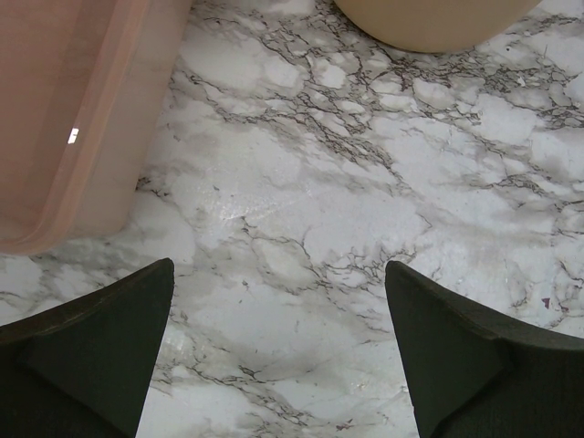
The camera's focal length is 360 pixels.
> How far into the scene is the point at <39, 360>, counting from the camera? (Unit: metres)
The depth is 0.071m.
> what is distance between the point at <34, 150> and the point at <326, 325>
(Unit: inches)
That's roughly 8.9in.
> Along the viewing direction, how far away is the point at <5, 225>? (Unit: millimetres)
It's about 166mm away.
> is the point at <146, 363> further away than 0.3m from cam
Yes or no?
no
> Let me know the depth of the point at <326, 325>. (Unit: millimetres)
Roughly 291mm from the viewpoint.
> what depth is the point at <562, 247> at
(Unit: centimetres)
Somewhere near 30.7cm.
